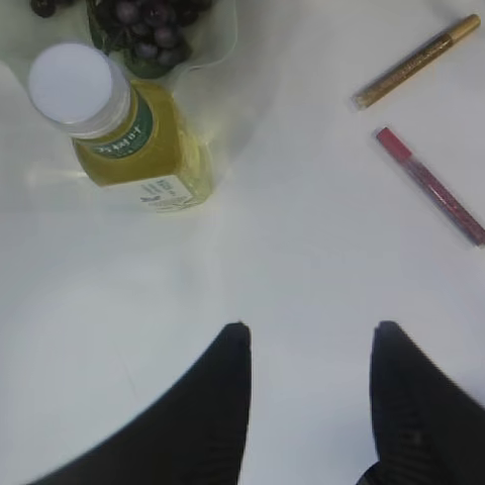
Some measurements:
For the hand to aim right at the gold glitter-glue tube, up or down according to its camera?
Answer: up
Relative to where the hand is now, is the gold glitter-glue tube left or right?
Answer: right
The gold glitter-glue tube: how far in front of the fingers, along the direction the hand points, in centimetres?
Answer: 36.4 centimeters
